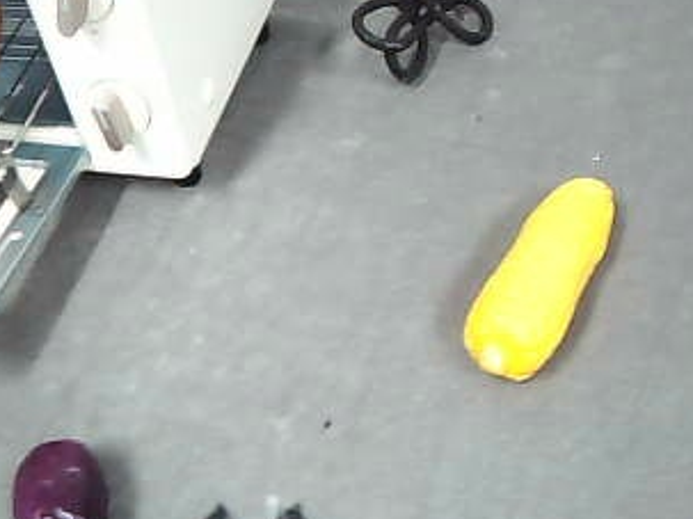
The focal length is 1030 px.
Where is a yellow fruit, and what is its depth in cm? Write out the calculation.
Location: (522, 312)
Endpoints: (508, 254), (580, 297)
Size in the image = √((580 − 508)² + (297 − 254)²) = 84 px
Real size ≈ 4.1 cm
Distance from the camera = focal length × real size / size in the image = 1030 × 4.1 / 84 = 50.3 cm
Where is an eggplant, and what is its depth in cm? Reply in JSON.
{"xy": [58, 492], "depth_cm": 46.3}
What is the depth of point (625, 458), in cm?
47.5
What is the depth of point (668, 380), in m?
0.498
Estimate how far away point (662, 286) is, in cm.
53.3
